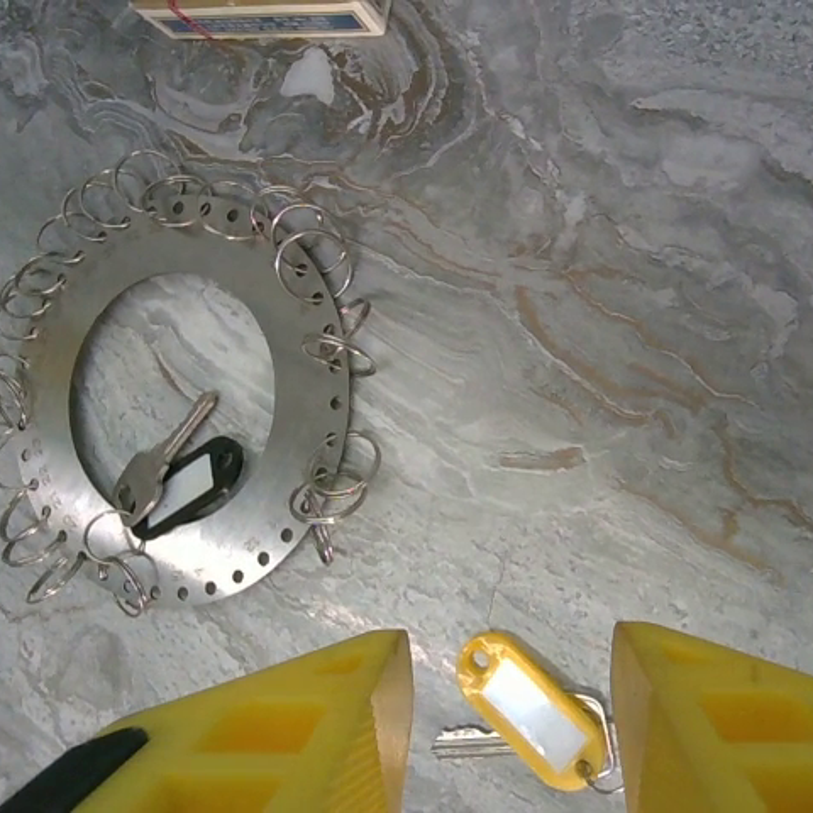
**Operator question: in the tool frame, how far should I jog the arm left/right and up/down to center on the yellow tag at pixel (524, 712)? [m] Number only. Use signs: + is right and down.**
[0.004, 0.081]

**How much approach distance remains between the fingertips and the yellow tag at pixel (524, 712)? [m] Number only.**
0.058

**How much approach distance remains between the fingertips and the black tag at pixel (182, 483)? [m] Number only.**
0.121

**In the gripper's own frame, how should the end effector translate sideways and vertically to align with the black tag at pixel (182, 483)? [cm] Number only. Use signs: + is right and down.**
[-10.9, 4.6]

